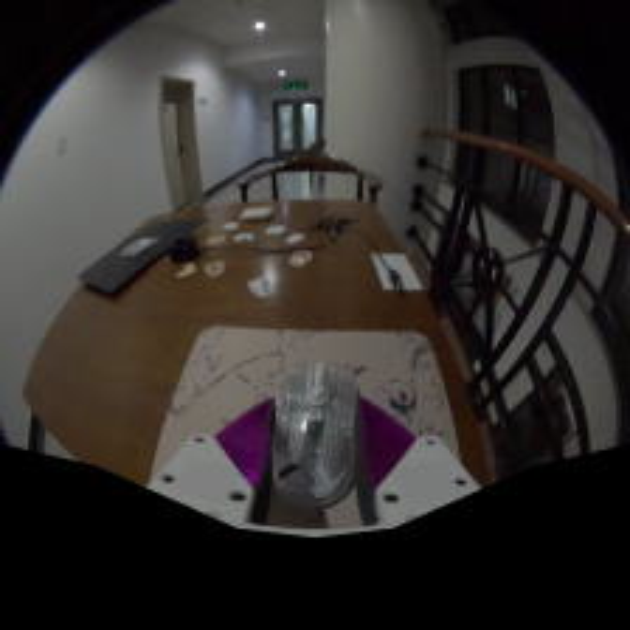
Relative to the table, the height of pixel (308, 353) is 0.0 cm.
